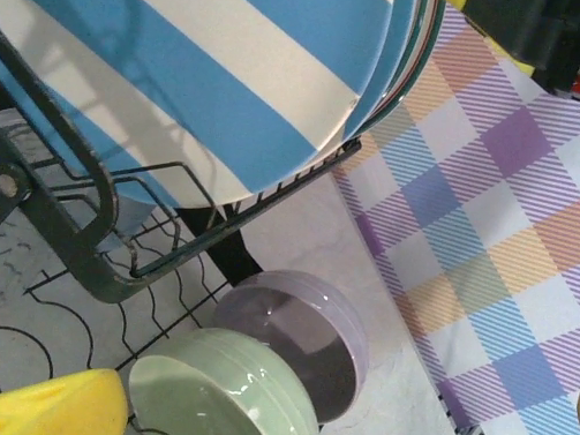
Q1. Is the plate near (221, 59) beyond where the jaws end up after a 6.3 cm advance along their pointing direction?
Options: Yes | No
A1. Yes

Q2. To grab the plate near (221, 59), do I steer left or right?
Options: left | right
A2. left

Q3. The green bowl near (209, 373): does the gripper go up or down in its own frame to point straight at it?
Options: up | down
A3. down

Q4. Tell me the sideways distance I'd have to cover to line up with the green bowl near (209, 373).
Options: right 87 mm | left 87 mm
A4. left 87 mm

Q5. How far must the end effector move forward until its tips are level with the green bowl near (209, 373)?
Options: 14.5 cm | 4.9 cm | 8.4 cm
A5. 14.5 cm

